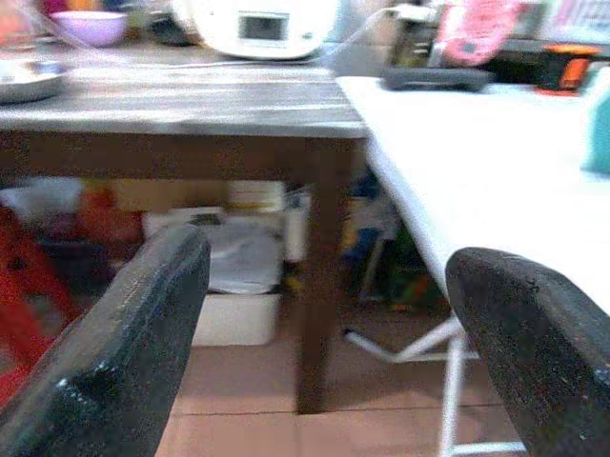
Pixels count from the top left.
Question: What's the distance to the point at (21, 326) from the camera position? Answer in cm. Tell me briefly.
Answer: 80.2 centimeters.

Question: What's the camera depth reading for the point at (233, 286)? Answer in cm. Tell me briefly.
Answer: It's 91.8 centimeters away.

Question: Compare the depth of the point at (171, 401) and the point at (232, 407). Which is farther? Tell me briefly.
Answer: That would be the point at (232, 407).

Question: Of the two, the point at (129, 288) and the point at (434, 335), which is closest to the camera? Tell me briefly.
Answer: It looks like the point at (129, 288) is nearer.

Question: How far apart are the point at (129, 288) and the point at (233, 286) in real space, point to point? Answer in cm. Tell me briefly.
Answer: The distance is about 87.0 centimeters.

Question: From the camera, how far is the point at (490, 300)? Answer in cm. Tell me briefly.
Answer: Approximately 8.5 centimeters.

